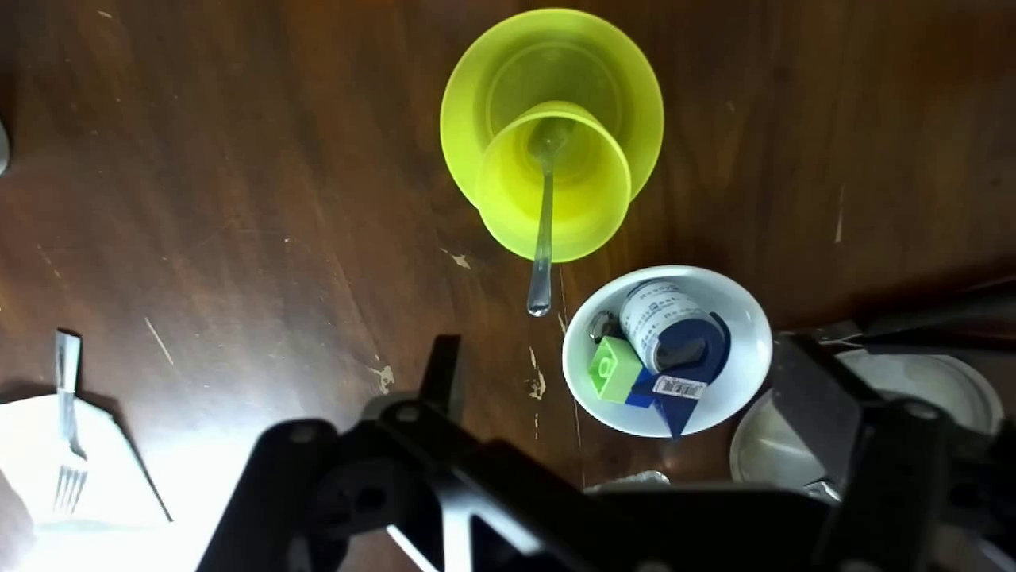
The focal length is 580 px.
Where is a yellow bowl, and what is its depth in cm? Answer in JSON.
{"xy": [556, 56], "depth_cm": 33.8}
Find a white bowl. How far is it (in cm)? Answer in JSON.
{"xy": [717, 292], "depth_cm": 37.6}
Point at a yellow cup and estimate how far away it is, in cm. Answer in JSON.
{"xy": [590, 164], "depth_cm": 36.0}
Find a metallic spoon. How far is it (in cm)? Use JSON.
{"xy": [552, 132], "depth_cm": 36.4}
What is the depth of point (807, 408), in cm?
14.3
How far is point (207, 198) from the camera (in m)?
0.41
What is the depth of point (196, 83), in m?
0.37
